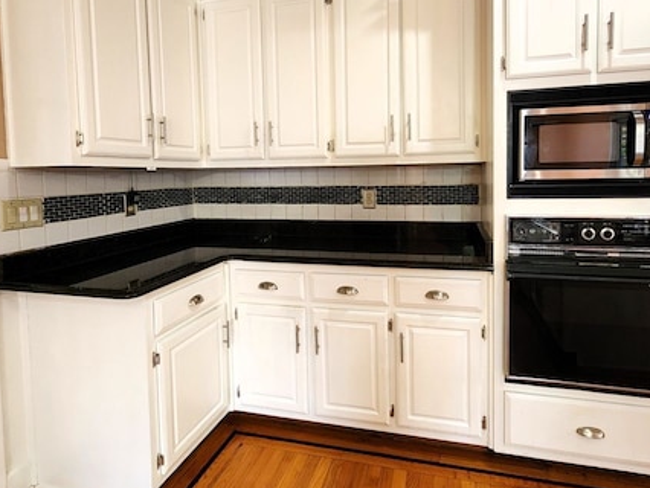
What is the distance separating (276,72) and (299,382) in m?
1.65

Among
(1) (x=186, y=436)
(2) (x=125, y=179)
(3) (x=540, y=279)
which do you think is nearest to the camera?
(3) (x=540, y=279)

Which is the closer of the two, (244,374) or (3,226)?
(3,226)

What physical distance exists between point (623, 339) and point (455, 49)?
1.48 metres

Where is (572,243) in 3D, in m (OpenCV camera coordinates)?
(1.03, -0.01, 1.68)

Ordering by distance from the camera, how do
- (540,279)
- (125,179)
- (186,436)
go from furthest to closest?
(125,179)
(186,436)
(540,279)

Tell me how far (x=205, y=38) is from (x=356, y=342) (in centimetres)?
189

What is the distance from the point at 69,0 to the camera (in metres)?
1.56

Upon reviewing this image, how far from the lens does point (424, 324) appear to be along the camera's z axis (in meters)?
1.94

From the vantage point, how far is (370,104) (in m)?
2.13

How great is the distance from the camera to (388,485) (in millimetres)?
1862

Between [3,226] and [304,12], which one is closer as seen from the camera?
[3,226]

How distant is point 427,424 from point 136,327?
135 cm

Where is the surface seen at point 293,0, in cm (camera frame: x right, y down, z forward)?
(-17, -133, 214)

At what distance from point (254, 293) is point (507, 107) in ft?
4.88

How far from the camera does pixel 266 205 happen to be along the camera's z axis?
2797 millimetres

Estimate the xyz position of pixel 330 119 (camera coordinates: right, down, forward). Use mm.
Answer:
(33, -689, 2221)

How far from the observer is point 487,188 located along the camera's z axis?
2030 mm

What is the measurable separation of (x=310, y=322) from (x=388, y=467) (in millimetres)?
713

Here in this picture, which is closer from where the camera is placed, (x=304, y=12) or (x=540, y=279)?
(x=540, y=279)

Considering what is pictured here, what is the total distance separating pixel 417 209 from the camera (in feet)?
8.20

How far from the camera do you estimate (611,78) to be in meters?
1.53

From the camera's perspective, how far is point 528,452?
73.9 inches
